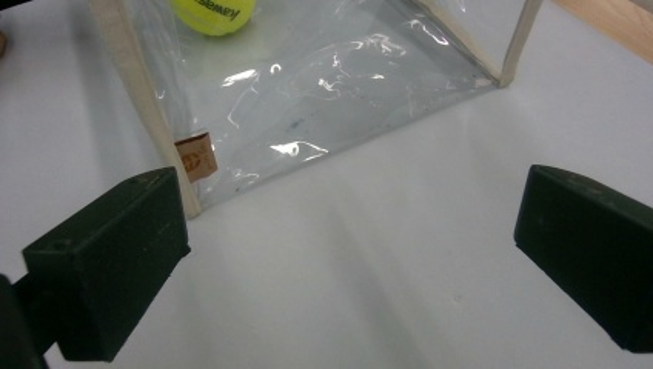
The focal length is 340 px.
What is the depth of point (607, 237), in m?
0.066
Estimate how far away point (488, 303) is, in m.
0.179
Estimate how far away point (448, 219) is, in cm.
20.3
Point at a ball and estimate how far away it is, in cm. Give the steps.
Position in the image: (214, 17)
Edges: (180, 18), (250, 18)
Size in pixels = 250 − 180 = 70 px
Real size ≈ 5.3 cm
Distance = focal length × real size / size in pixels = 340 × 5.3 / 70 = 25.7 cm
